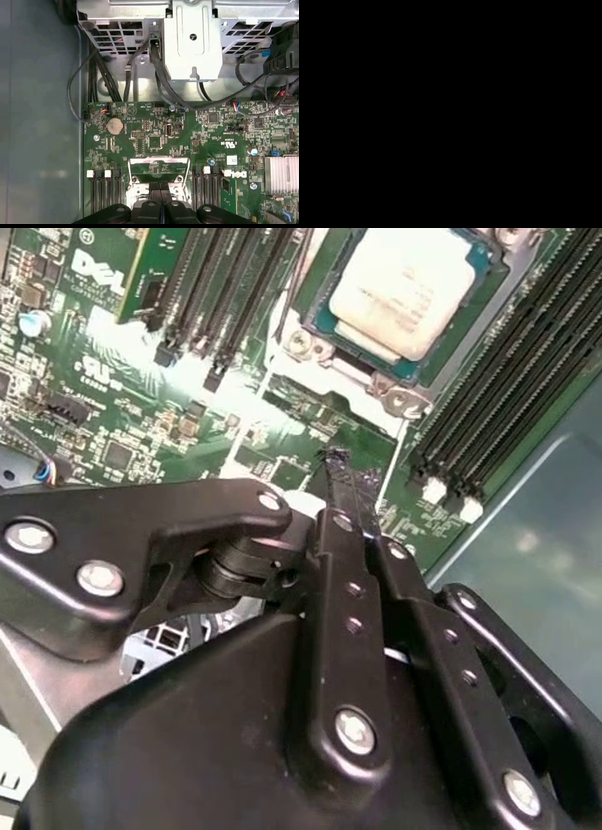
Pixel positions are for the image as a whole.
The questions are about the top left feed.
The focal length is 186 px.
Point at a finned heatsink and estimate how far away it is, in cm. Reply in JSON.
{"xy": [280, 174], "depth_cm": 22.1}
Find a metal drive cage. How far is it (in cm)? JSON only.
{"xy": [191, 37], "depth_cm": 15.5}
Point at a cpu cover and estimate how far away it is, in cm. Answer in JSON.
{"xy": [159, 160], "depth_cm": 22.9}
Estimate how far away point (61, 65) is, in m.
0.18
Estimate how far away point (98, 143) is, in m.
0.23
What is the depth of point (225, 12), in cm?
15.8
